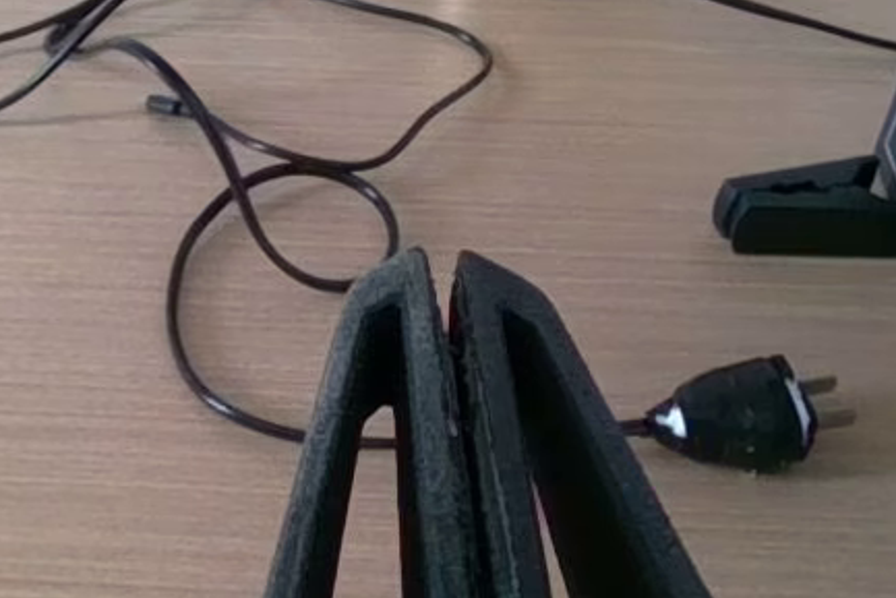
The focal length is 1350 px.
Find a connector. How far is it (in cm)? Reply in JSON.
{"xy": [743, 423], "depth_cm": 36.8}
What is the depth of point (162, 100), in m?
0.500
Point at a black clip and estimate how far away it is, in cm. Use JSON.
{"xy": [808, 210], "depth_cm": 43.7}
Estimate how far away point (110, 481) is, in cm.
37.9
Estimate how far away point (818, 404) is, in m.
0.403
